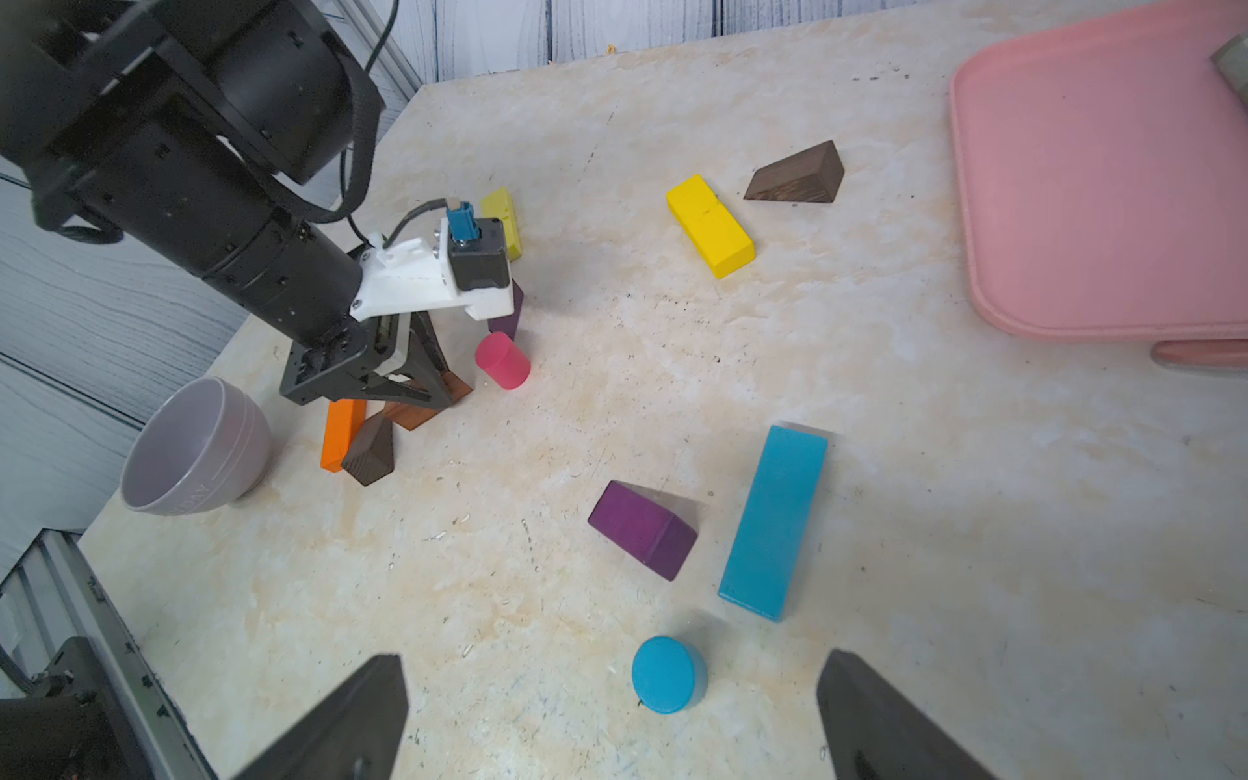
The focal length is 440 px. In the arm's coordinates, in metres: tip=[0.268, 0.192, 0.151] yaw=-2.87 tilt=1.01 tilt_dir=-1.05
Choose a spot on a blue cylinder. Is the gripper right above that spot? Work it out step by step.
Blue cylinder: at (668, 675)
Where the gripper would land: (723, 669)
Offset right in the image ≈ -0.019 m
Offset up in the image ≈ -0.003 m
Image right, in the arm's axes = (cos(yaw), sin(yaw)) = (cos(-2.87), sin(-2.87)) = (-0.963, -0.268)
Image up, in the arm's axes = (-sin(yaw), cos(yaw)) = (0.268, -0.963)
Move = offset right × image right + offset up × image up = -0.019 × (-0.963, -0.268) + (-0.003) × (0.268, -0.963) = (0.017, 0.008) m
New position = tip + move = (0.268, 0.192) + (0.017, 0.008) = (0.285, 0.200) m
Distance to move = √(0.017² + 0.008²) = 0.019 m
Lined up (within 0.02 m)? 0.019 < 0.02, so yes
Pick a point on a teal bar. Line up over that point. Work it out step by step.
Teal bar: at (774, 520)
Where the gripper would land: (723, 669)
Offset right in the image ≈ 0.034 m
Offset up in the image ≈ 0.061 m
Image right, in the arm's axes = (cos(yaw), sin(yaw)) = (cos(-2.87), sin(-2.87)) = (-0.963, -0.268)
Image up, in the arm's axes = (-sin(yaw), cos(yaw)) = (0.268, -0.963)
Move = offset right × image right + offset up × image up = 0.034 × (-0.963, -0.268) + 0.061 × (0.268, -0.963) = (-0.016, -0.068) m
New position = tip + move = (0.268, 0.192) + (-0.016, -0.068) = (0.252, 0.124) m
Distance to move = √((-0.016)² + (-0.068)²) = 0.070 m
Lined up to begin with (within 0.02 m)? 0.070 ≥ 0.02, so no
